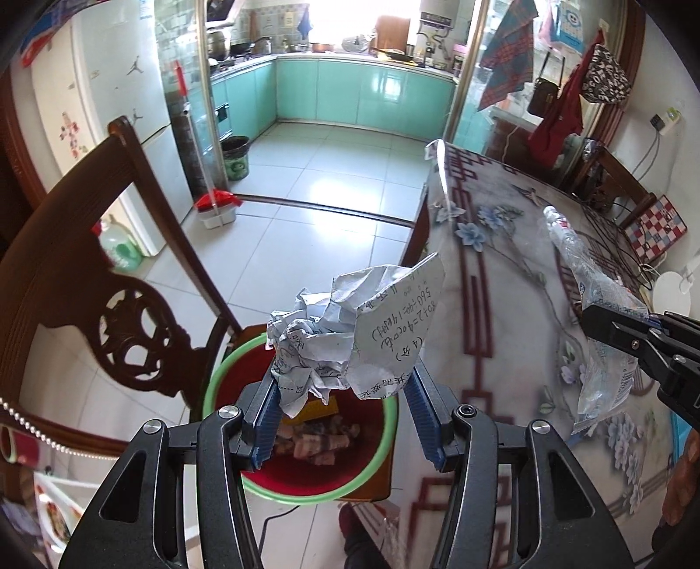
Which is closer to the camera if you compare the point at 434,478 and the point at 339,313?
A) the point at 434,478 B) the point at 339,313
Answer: B) the point at 339,313
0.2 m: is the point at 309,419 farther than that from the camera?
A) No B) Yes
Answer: B) Yes
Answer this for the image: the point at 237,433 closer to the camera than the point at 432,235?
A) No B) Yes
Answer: B) Yes
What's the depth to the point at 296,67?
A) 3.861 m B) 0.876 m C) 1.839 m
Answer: C) 1.839 m
